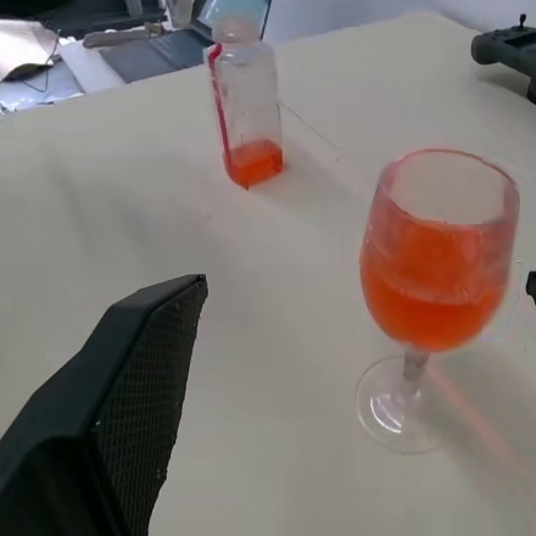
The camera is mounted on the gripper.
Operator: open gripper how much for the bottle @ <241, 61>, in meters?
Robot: 0.056 meters
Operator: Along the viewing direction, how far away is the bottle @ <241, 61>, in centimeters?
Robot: 39.8 centimeters
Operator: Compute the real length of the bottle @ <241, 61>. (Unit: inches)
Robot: 5.9 inches
